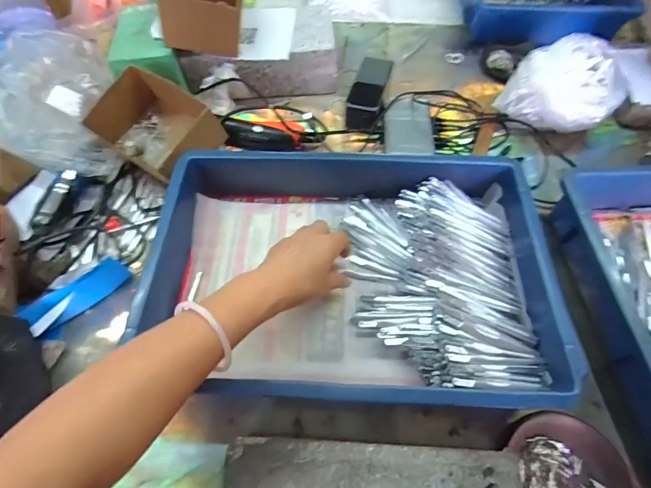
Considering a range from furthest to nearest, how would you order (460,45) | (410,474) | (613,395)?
(460,45)
(613,395)
(410,474)

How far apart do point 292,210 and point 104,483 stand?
1.148 feet

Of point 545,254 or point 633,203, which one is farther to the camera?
point 633,203

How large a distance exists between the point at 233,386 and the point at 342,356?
0.396 ft

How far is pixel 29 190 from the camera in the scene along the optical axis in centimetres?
49.9

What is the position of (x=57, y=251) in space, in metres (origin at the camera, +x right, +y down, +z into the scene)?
(-0.354, 0.009, 0.476)

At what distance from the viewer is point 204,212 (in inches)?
19.01

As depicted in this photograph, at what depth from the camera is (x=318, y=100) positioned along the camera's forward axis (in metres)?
0.631

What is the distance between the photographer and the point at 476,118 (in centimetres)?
59.2

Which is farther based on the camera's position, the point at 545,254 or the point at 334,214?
the point at 334,214

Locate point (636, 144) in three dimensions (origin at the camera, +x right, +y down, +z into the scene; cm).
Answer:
(48.2, -15.5, 55.7)

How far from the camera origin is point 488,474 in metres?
0.300

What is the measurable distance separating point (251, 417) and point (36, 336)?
0.236 meters

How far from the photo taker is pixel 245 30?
595mm

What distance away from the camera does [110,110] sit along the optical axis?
498mm

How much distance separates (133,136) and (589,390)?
2.180 ft

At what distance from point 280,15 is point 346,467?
67.6 centimetres

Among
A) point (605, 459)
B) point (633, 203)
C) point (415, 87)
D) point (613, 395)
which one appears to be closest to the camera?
point (605, 459)

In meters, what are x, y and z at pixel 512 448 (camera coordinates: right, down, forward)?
(0.182, 0.200, 0.351)

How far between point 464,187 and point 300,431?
0.362m

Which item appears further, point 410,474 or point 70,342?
point 70,342

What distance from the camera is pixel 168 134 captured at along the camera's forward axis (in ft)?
1.794

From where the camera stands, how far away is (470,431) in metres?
0.366
